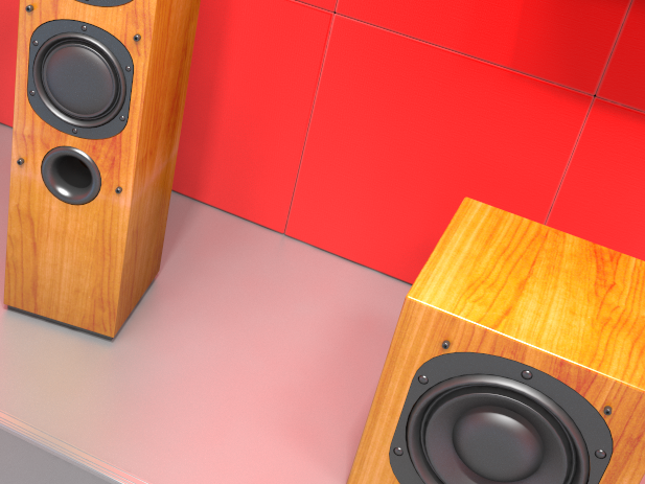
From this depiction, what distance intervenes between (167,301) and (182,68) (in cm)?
45

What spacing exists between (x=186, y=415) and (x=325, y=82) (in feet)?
2.35

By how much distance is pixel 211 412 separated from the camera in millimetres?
1486

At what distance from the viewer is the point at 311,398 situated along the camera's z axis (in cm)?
157

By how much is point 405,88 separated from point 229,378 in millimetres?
640

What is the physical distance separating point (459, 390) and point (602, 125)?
643 millimetres

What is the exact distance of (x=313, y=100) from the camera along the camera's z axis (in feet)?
6.04

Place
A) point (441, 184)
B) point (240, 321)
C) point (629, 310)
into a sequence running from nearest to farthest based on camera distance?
1. point (629, 310)
2. point (240, 321)
3. point (441, 184)

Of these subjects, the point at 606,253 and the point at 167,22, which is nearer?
the point at 167,22

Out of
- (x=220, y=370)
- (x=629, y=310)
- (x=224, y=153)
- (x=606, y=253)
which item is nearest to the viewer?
(x=629, y=310)

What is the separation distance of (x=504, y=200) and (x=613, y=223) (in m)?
0.20

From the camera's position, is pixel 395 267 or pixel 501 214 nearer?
pixel 501 214

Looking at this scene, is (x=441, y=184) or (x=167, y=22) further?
(x=441, y=184)

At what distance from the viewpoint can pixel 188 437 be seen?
4.68ft

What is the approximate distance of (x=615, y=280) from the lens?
138 cm

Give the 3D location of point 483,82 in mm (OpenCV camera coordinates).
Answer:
(294, -293, 1701)

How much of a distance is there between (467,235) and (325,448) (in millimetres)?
404

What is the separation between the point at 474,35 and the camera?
65.7 inches

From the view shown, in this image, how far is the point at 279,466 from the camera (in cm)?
142

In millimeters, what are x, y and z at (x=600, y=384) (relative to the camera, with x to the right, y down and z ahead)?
(347, 177, 1180)

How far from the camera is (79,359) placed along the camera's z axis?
152cm

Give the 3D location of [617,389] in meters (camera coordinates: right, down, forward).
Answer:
(0.37, 0.18, 1.17)

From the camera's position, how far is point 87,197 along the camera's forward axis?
1.44 m
